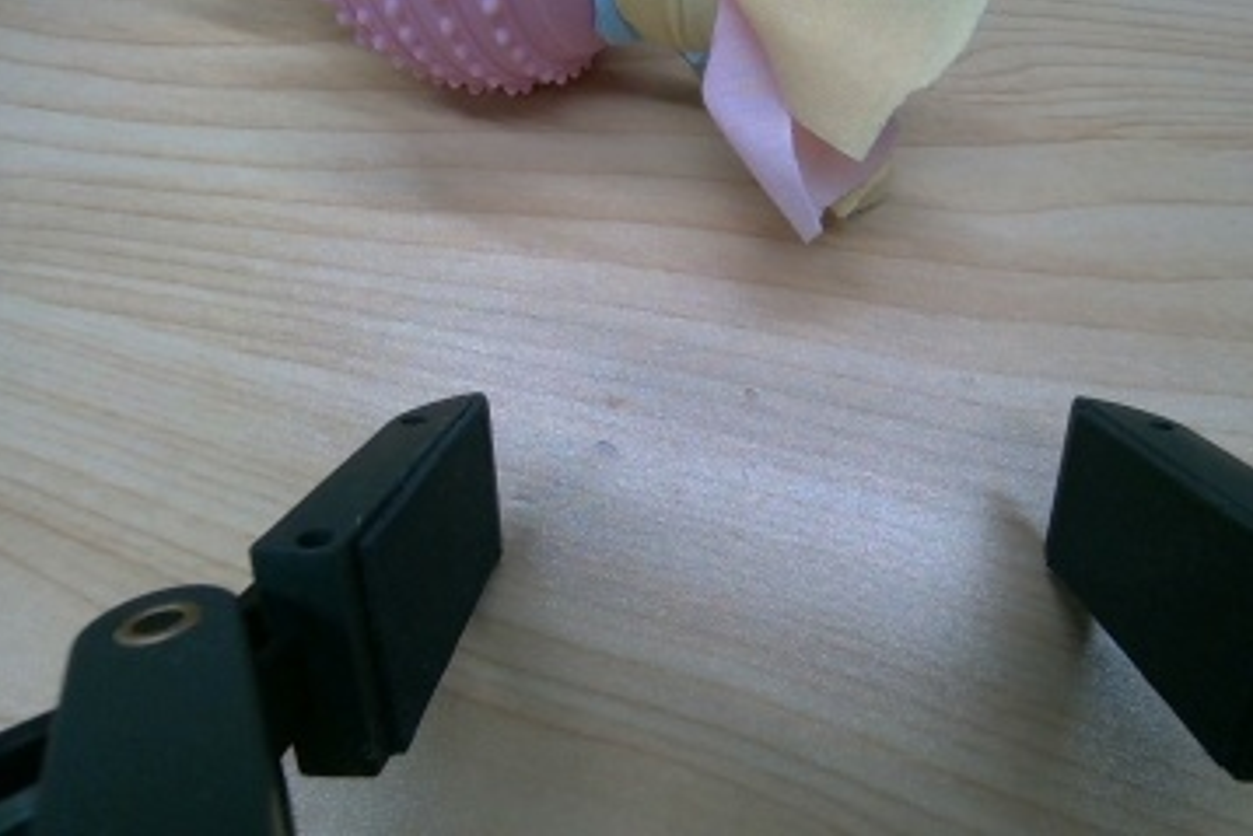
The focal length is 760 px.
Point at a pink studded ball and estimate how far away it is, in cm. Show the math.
Pixel: (509, 43)
Edges: (369, 45), (603, 45)
Apparent size = 603 - 369 = 234 px
True size ≈ 3.8 cm
Distance = focal length × true size / apparent size = 760 × 3.8 / 234 = 12.3 cm
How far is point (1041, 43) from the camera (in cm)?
15.1
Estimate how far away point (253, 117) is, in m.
0.14
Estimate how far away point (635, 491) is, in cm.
10.6
